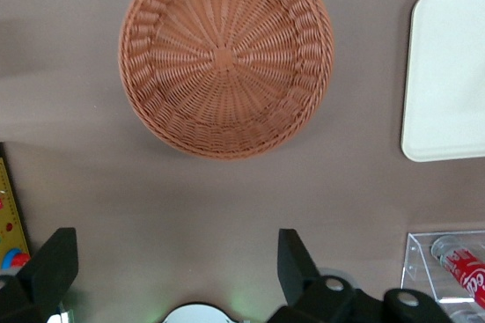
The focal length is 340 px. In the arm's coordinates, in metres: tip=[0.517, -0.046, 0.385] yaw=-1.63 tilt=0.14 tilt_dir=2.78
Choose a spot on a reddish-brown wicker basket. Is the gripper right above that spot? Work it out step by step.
Reddish-brown wicker basket: pixel (225, 40)
Where the gripper would land: (206, 85)
Offset right in the picture ≈ 0.028 m
Offset up in the picture ≈ 0.067 m
Picture right, in the arm's axes = (cos(yaw), sin(yaw)) = (cos(-1.63), sin(-1.63)) = (-0.059, -0.998)
Picture up, in the arm's axes = (-sin(yaw), cos(yaw)) = (0.998, -0.059)
Move = offset right × picture right + offset up × picture up = 0.028 × (-0.059, -0.998) + 0.067 × (0.998, -0.059) = (0.065, -0.032) m
Goal = tip + move = (0.517, -0.046) + (0.065, -0.032) = (0.582, -0.078) m
Distance to move = √(0.065² + (-0.032)²) = 0.072 m
Lined up (within 0.02 m)? 0.072 ≥ 0.02, so no
